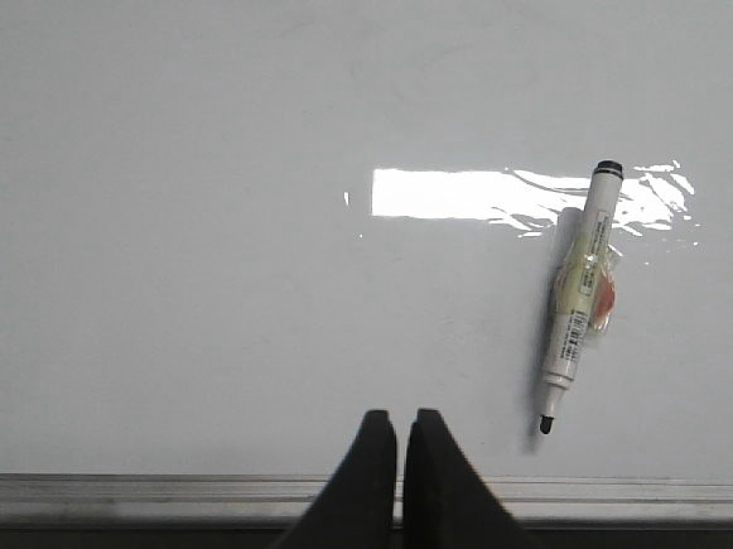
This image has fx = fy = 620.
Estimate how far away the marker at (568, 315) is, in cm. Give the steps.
Real size ≈ 12.5 cm
Edge pixels: (541, 410), (614, 162)
Size in pixels = √((614 - 541)² + (410 - 162)²) = 259 px
Depth = focal length · real size / size in pixels = 620 · 12.5 / 259 = 29.9 cm
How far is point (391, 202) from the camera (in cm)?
32.2
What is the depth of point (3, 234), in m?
0.29
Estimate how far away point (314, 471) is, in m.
0.27
